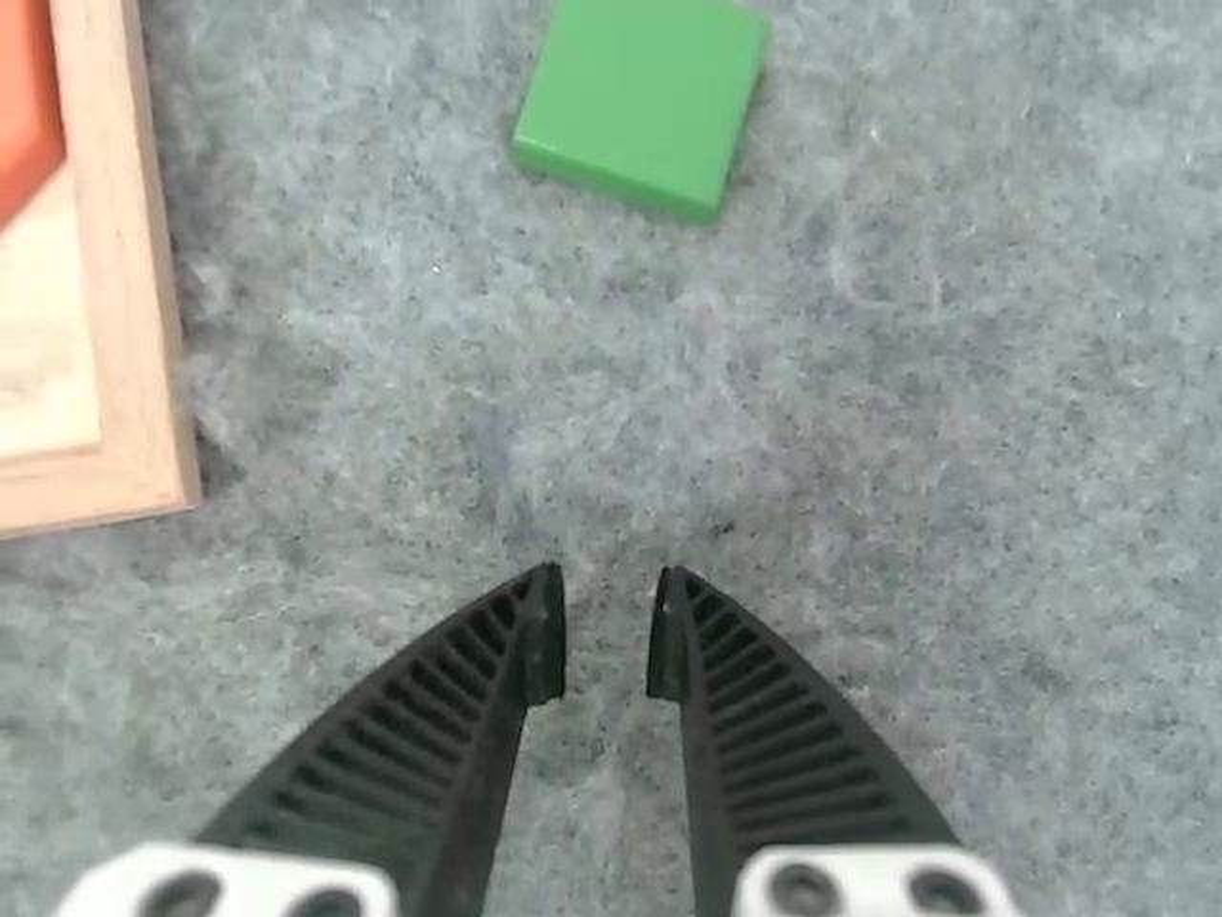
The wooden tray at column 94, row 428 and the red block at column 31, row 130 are 45 mm apart.
